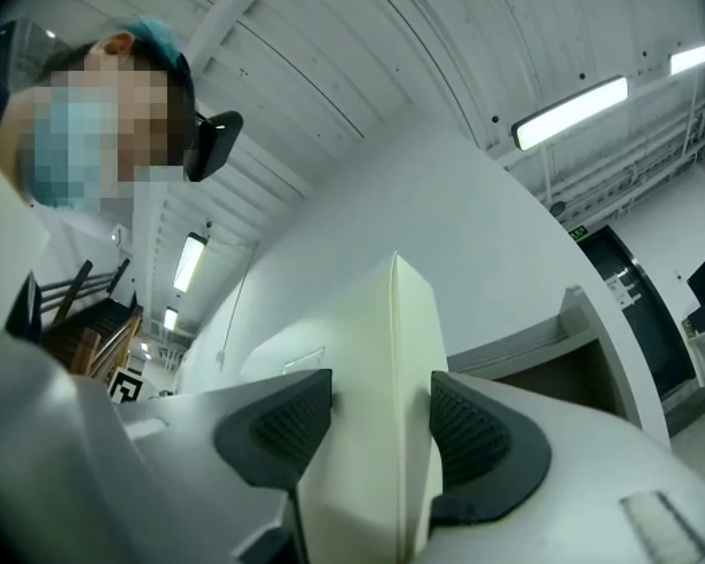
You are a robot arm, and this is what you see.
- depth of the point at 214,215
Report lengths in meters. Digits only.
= 1.881
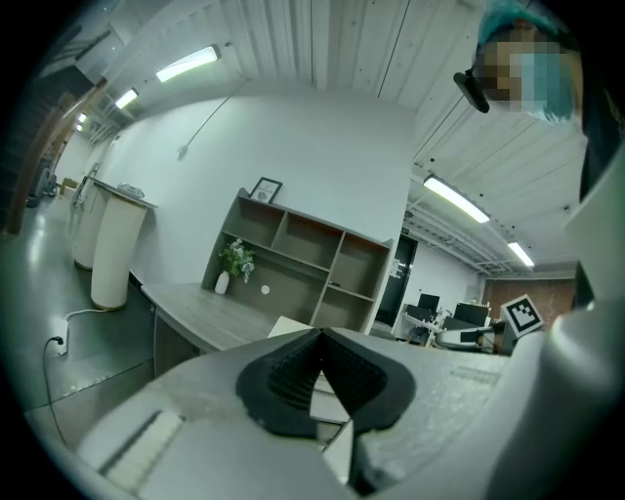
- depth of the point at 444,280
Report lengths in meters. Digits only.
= 3.280
